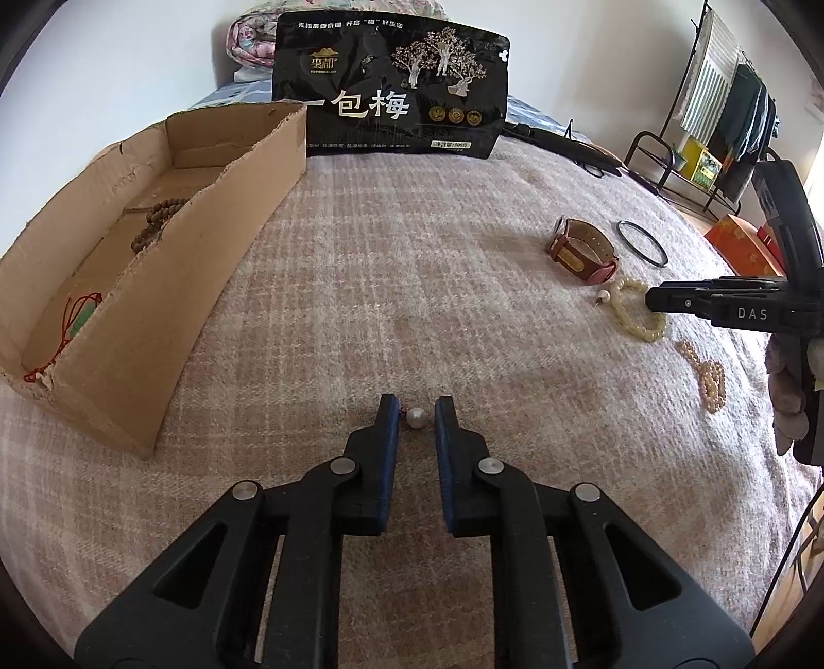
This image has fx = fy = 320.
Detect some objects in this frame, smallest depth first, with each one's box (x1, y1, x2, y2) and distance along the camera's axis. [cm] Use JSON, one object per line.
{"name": "brown wooden bead bracelet", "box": [131, 198, 188, 254], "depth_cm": 17.0}
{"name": "brown leather watch", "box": [546, 217, 619, 285], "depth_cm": 22.5}
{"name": "black snack bag", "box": [272, 10, 509, 159], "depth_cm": 23.0}

